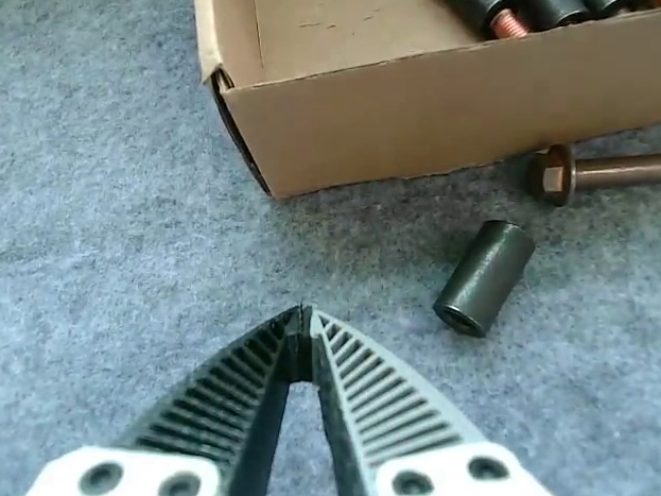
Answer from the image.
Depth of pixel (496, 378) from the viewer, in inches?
Maybe 5.7 in.
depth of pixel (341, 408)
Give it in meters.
It's about 0.092 m away.
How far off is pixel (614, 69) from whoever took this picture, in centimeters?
That's 13.1 cm.
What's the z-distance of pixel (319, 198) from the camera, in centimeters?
16.8 cm or so.
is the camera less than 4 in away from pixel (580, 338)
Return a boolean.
false
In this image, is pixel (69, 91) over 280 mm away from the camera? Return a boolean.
false
